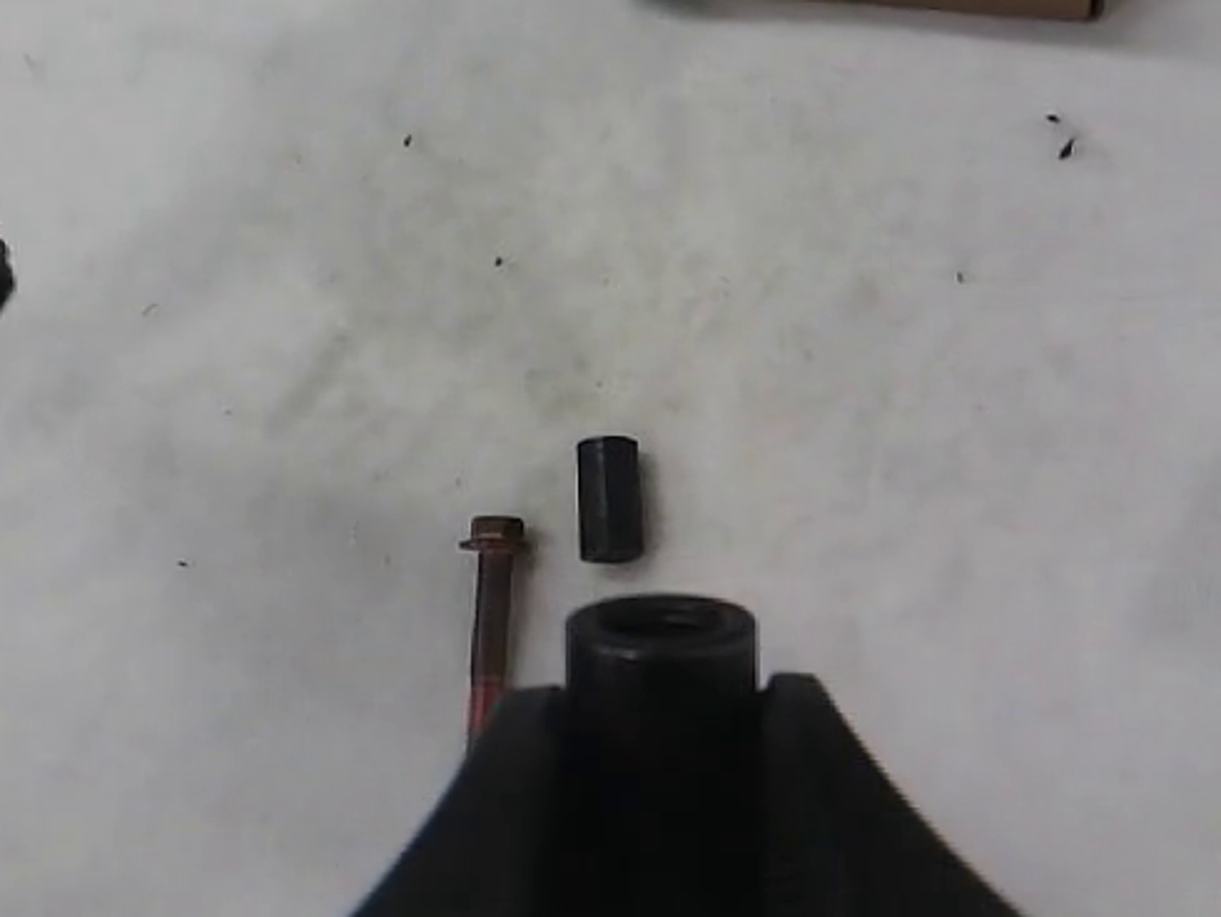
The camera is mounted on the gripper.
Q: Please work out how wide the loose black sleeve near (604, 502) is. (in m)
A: 0.02 metres
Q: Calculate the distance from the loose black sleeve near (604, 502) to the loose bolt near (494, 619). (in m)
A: 0.05 metres
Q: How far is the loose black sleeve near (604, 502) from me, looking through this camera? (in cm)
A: 35 centimetres
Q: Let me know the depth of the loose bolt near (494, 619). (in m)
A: 0.36 metres
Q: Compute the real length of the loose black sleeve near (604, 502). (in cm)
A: 4 centimetres
